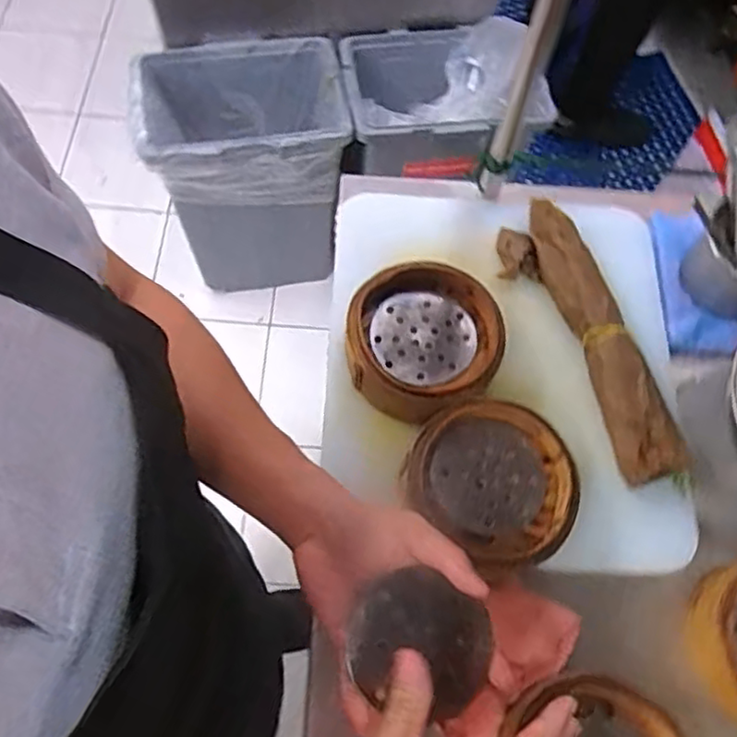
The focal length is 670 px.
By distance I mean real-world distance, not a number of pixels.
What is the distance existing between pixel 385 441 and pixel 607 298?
27.2 cm

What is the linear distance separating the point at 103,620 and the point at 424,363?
41.1cm

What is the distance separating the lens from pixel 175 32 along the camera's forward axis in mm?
1255

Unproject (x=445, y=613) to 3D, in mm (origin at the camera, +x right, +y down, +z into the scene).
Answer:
(53, 168, 460)

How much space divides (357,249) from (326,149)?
0.527 metres

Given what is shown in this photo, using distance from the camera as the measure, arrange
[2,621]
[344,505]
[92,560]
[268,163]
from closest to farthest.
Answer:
[2,621]
[92,560]
[344,505]
[268,163]

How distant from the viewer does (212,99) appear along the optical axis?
1.318 meters

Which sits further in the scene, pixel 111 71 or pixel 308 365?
pixel 111 71

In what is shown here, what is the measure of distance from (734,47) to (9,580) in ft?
6.672

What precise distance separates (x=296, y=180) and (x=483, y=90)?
42.7cm

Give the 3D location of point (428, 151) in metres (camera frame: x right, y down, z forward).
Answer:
(0.111, -0.406, 1.246)

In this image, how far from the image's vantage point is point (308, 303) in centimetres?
163.5

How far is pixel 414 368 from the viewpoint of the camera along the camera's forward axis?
0.629 m

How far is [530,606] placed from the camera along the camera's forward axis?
1.927 ft

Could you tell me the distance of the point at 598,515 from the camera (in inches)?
24.37

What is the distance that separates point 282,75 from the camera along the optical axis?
128.8 cm

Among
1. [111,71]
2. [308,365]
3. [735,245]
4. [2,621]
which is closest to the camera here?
[2,621]

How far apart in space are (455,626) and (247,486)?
0.572ft

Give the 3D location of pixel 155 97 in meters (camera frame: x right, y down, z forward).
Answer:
(-0.410, -0.522, 1.285)

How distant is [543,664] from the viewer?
0.572 meters

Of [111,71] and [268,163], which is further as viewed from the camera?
[111,71]

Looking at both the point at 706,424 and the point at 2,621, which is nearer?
the point at 2,621

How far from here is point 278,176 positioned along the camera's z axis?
4.130 feet
